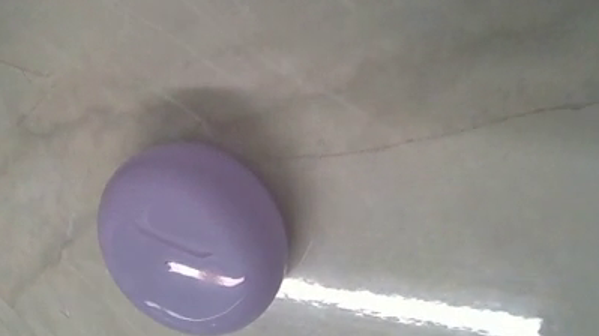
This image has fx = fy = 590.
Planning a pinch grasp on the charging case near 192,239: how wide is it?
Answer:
About 5 cm.
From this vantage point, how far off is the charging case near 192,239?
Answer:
About 13 cm.
